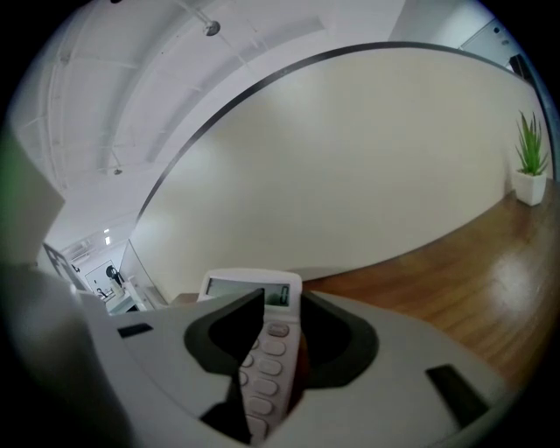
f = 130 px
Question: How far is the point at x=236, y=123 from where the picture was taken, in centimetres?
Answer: Its depth is about 13.4 cm.

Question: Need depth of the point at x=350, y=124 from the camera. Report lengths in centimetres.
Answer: About 10.5 cm from the camera.

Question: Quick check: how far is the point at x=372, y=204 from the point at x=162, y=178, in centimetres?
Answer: The distance is about 34.4 cm.

